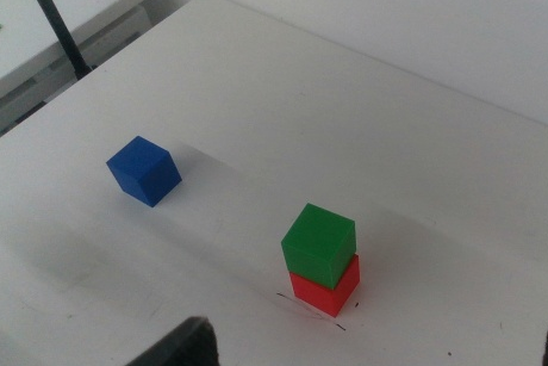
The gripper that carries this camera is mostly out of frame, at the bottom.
The distance separating the green cube located at 319,240 from the fingertips is thirty-five centimetres.
